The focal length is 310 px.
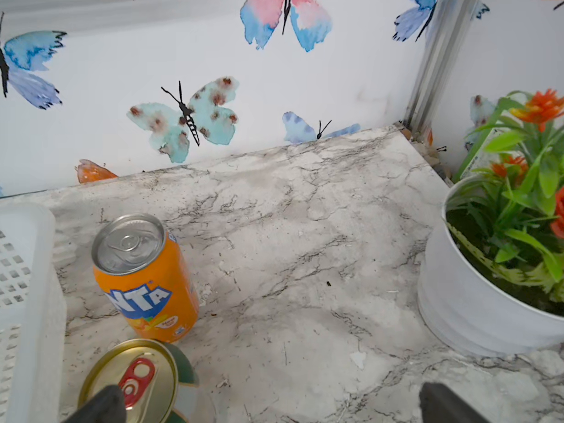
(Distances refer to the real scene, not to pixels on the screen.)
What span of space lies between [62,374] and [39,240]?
122mm

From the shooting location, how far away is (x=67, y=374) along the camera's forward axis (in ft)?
0.863

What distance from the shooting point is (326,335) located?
0.298 meters

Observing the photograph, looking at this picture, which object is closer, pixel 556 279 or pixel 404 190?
pixel 556 279

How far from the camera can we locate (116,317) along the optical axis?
301mm

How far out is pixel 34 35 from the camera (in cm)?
33.5

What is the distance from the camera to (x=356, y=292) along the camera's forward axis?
12.94 inches

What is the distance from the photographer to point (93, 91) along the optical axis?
1.252 ft

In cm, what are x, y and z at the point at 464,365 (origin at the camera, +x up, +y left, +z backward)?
(-13.3, -16.7, -28.4)

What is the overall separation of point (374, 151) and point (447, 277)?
281 mm

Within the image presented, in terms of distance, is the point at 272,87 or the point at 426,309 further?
the point at 272,87

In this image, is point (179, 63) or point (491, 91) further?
point (491, 91)

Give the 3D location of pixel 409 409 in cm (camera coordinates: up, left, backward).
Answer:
(-15.8, -10.8, -25.8)

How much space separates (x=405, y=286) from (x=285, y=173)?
216 millimetres

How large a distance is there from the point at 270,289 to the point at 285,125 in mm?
256

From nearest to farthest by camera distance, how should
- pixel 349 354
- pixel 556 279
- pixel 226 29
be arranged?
1. pixel 556 279
2. pixel 349 354
3. pixel 226 29

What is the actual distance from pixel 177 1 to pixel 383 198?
33.3cm

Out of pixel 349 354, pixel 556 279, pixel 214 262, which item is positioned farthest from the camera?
pixel 214 262

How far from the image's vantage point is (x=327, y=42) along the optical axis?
430 millimetres

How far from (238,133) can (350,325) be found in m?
0.303

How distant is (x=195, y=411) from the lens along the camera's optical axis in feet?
0.571

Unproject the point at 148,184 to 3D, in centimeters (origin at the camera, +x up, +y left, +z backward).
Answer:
(3.5, 19.2, -43.1)

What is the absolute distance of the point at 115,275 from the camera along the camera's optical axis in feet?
0.672
